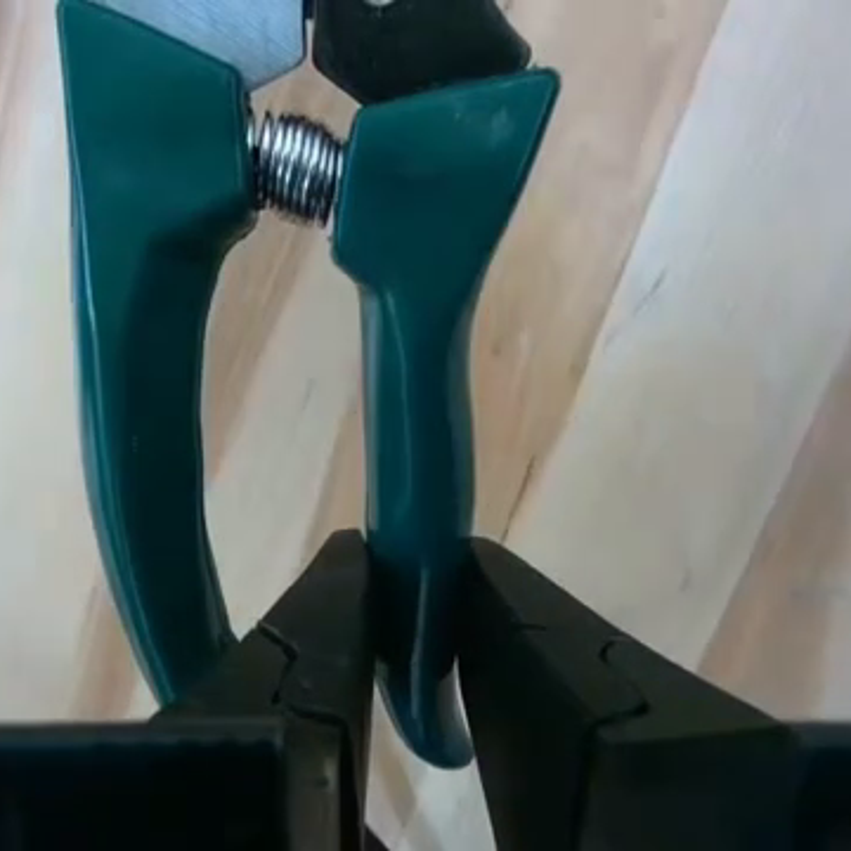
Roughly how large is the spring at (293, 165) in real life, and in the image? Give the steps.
Real size ≈ 1.1 cm
Endpoints: (281, 214), (305, 120)
Size in pixels = √((305 - 281)² + (214 - 120)²) = 97 px
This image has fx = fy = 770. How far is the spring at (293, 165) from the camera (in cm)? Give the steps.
Depth = focal length × real size / size in pixels = 770 × 1.1 / 97 = 8.7 cm
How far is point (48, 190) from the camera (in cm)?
18.1
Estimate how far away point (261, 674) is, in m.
0.065
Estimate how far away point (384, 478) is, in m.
0.094
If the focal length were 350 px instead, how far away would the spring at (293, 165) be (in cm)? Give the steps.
Depth = focal length × real size / size in pixels = 350 × 1.1 / 97 = 4.0 cm
